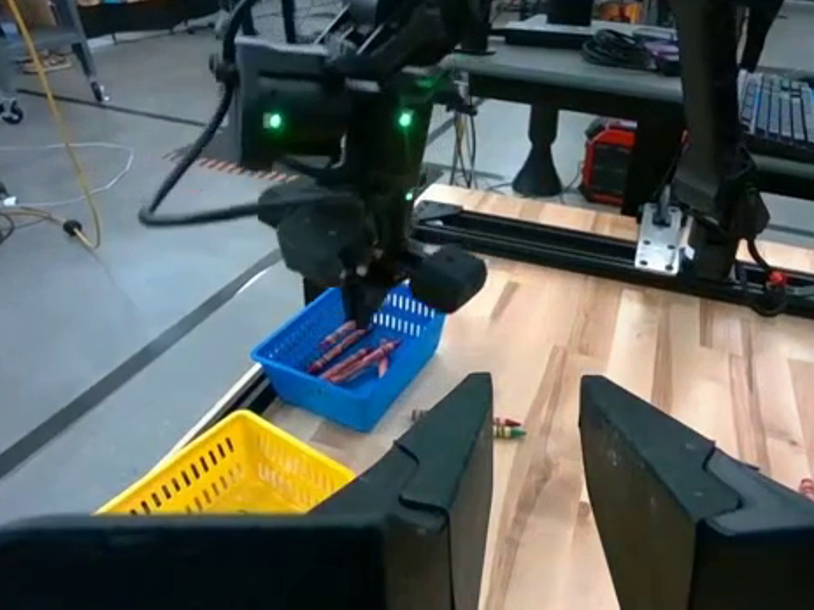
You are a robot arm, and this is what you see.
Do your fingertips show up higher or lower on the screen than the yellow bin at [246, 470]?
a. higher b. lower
a.
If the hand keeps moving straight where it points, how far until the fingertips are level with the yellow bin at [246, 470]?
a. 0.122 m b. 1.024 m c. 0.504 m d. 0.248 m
d.
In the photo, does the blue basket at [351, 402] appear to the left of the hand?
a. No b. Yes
b.
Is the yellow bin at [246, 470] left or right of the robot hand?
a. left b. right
a.
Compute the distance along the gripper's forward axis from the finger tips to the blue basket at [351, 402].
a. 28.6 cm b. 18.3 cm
a.
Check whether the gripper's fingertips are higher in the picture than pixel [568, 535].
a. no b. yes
b.
